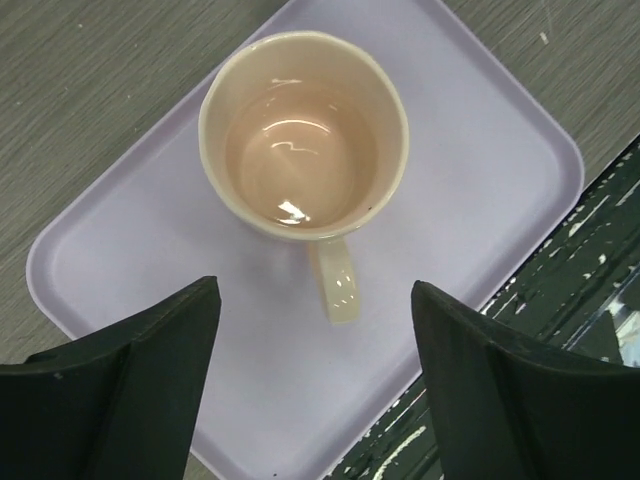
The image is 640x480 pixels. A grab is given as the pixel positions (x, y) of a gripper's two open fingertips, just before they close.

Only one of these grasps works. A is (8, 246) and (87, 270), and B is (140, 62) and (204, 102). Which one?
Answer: A

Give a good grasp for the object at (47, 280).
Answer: [[51, 176], [139, 219]]

